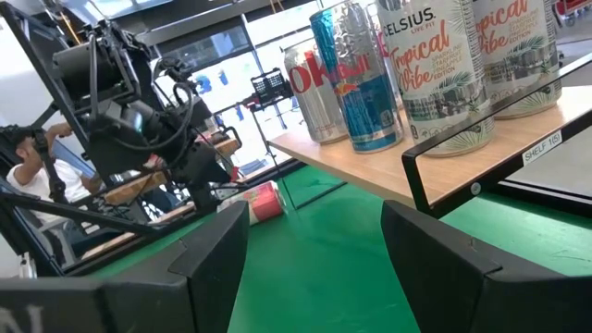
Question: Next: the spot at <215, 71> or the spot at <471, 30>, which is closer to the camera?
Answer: Looks like the spot at <471, 30>.

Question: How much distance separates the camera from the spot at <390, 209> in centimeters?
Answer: The camera is 9.9 cm from the spot at <390, 209>.

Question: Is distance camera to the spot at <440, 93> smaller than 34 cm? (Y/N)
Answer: Y

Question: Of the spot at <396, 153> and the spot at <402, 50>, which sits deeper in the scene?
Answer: The spot at <396, 153>, it's more distant.

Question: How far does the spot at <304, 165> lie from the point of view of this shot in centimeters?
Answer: It's roughly 85.2 cm from the lens.

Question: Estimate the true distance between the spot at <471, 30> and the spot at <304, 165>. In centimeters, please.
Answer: It's about 66.7 cm.

